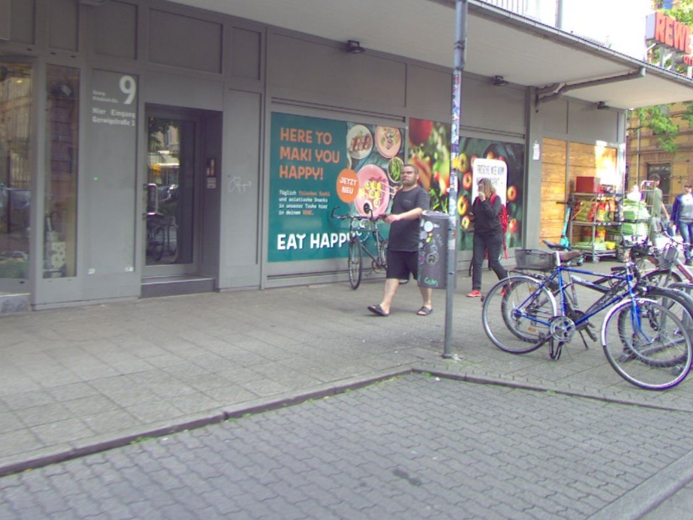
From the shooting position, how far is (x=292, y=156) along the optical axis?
8584 millimetres

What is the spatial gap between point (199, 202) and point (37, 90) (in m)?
2.63

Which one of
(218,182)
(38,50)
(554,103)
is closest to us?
(38,50)

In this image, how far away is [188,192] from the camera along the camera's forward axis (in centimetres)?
872

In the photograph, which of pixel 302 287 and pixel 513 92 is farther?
pixel 513 92

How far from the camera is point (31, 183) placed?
20.2 feet

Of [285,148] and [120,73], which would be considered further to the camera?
[285,148]

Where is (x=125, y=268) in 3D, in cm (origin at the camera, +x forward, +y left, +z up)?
(700, 250, -11)

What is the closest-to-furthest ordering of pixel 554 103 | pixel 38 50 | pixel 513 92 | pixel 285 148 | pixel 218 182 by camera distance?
1. pixel 38 50
2. pixel 218 182
3. pixel 285 148
4. pixel 513 92
5. pixel 554 103

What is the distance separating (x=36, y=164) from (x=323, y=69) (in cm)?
430

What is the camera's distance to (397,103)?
10036 millimetres

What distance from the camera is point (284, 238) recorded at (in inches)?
339

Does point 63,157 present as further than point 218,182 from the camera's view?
No

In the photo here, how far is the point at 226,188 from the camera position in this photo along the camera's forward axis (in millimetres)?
7855

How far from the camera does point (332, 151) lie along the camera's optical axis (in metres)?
9.16

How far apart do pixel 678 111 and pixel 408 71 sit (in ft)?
119

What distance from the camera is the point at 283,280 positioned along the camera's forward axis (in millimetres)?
8665

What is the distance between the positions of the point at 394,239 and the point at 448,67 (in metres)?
4.64

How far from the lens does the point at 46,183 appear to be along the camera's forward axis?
6.66 metres

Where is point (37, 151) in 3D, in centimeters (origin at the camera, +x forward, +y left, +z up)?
(610, 314, 105)

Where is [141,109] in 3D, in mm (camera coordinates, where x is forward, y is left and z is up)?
(6934, 2316, 1638)

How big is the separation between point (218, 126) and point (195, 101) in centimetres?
56

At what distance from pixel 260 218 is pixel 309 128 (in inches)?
57.9
